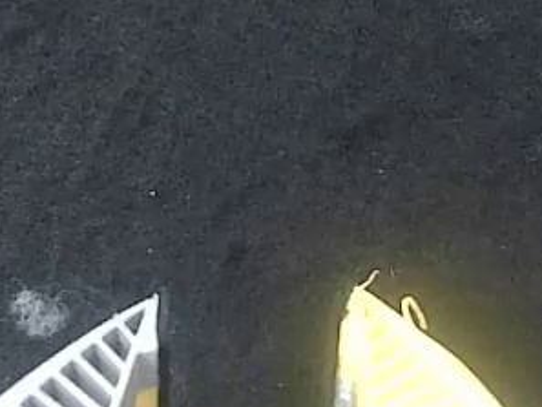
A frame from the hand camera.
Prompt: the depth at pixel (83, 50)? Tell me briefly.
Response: It's roughly 19.4 cm from the lens.

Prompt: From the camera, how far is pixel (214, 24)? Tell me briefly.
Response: About 19.9 cm.

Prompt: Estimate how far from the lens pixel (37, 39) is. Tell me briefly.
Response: It's roughly 19.4 cm from the lens.

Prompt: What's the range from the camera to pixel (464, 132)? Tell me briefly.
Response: It's about 19.1 cm away.

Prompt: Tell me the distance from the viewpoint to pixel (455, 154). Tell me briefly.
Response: 18.9 cm.

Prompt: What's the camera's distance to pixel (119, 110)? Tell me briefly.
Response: Looks like 18.8 cm.

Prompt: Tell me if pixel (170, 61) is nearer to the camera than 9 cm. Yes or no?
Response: No

